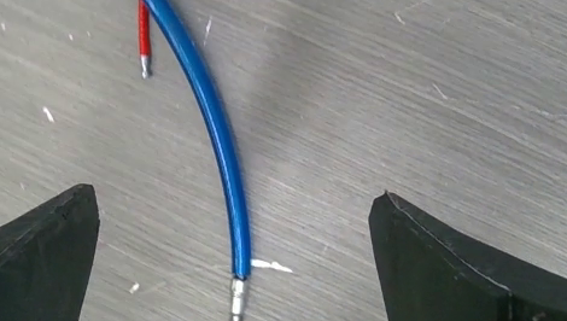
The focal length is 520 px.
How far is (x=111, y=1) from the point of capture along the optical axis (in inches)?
11.98

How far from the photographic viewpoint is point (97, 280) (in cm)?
33.8

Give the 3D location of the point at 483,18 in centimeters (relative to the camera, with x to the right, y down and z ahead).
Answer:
(11.1, -8.0, 29.7)

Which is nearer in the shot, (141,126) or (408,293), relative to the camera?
(408,293)

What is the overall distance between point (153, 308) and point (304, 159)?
140mm

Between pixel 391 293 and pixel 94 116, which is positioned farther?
pixel 94 116

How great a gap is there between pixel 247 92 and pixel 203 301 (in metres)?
0.137

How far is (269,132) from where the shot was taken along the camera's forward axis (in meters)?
0.315

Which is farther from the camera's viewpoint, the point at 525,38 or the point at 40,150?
the point at 40,150

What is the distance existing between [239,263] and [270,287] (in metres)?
0.028

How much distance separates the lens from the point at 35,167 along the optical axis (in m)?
0.326

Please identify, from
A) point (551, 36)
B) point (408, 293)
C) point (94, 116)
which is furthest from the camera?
point (94, 116)

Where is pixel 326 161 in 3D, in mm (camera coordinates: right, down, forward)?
(25, 0, 316)

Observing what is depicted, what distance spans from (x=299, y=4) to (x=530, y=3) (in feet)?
0.417

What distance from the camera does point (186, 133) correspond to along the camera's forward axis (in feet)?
1.041

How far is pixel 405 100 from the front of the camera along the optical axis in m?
0.308

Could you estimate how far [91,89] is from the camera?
315mm

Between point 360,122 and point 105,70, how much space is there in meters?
0.158

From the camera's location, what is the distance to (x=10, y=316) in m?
0.092

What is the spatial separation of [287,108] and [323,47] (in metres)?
0.041

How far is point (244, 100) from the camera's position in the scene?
0.312 metres

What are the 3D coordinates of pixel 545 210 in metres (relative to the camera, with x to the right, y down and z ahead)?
(0.152, 0.029, 0.316)

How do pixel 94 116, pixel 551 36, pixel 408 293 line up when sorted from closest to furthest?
pixel 408 293
pixel 551 36
pixel 94 116
